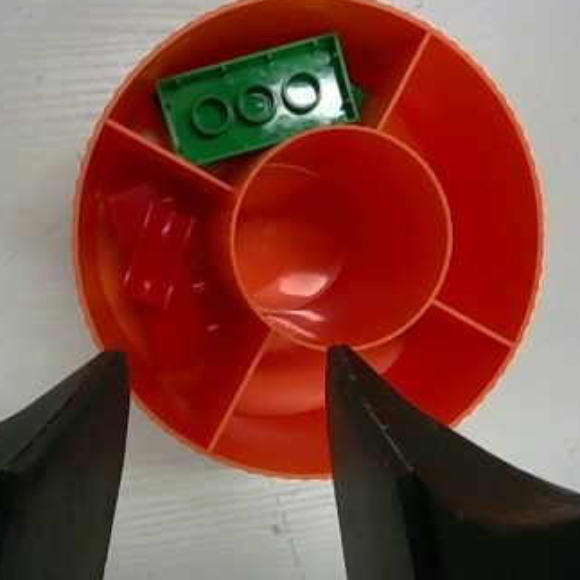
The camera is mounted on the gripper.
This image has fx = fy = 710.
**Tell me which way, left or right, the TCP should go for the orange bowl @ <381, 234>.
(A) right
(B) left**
A

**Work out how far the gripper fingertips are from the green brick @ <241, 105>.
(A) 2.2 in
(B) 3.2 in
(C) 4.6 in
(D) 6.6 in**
C

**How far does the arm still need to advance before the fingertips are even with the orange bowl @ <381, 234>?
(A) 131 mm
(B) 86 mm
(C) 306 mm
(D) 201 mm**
B

